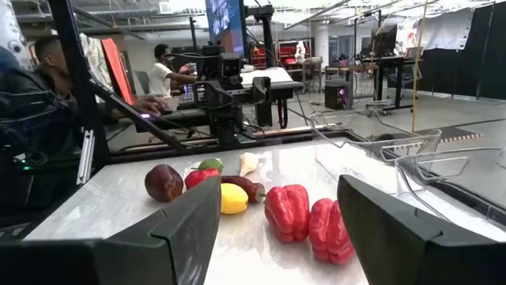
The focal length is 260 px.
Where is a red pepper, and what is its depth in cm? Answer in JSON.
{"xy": [287, 200], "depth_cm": 36.7}
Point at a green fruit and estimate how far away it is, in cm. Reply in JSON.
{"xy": [211, 161], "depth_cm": 58.5}
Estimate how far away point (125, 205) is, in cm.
51.4
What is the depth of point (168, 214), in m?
0.07
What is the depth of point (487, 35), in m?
4.76
